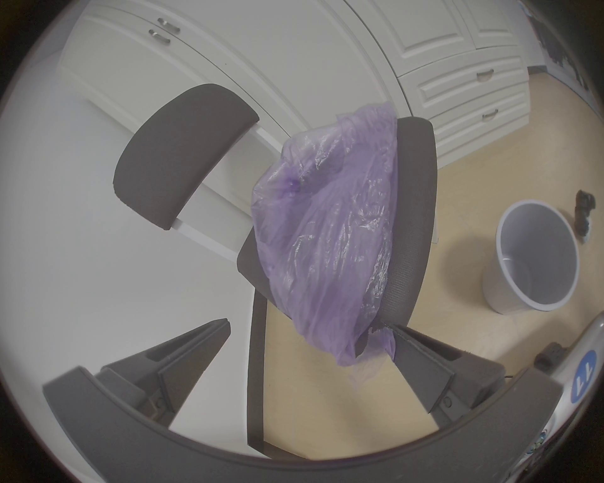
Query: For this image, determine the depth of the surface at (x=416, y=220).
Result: 143 millimetres
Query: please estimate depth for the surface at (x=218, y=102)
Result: 303 millimetres
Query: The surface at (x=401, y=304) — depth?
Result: 120 millimetres
